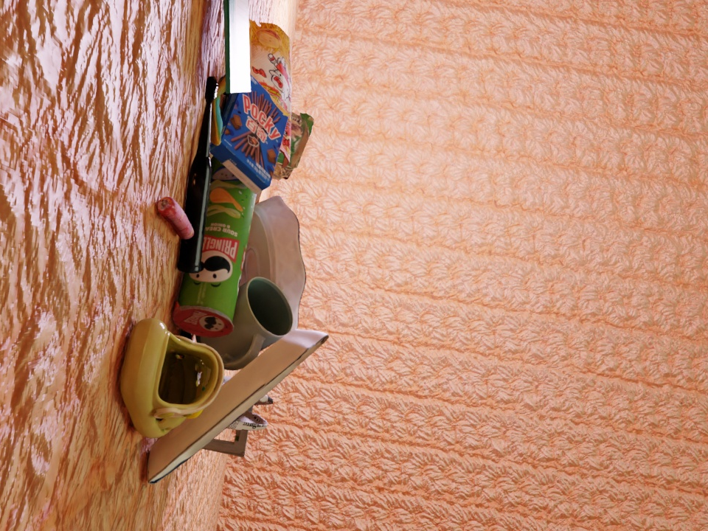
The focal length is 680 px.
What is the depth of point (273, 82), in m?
0.97
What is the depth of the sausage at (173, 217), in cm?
65.8
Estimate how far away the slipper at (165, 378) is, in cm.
61.9
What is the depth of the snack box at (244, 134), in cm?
85.7
